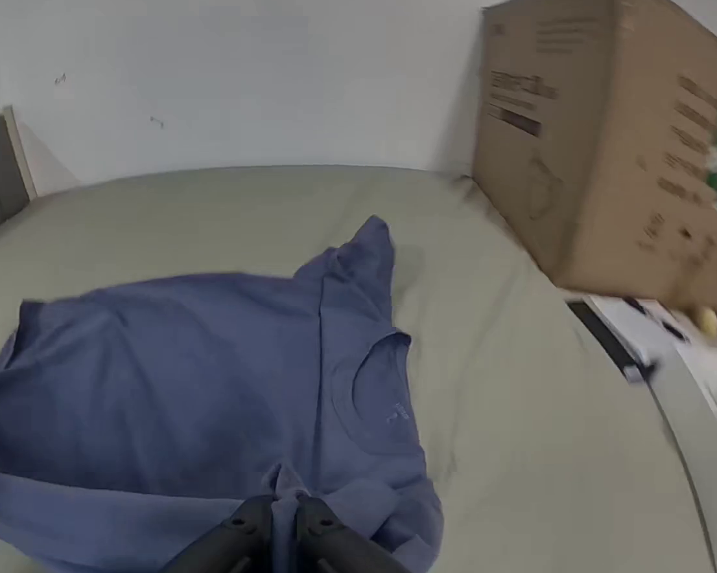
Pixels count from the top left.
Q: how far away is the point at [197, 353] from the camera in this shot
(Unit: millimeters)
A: 333 mm
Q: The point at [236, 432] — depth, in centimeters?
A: 26.3 cm
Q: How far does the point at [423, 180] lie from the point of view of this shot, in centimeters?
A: 95.5 cm
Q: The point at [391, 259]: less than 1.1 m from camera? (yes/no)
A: Yes
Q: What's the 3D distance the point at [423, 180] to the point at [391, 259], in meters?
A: 0.544 m
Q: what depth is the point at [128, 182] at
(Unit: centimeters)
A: 96.0 cm
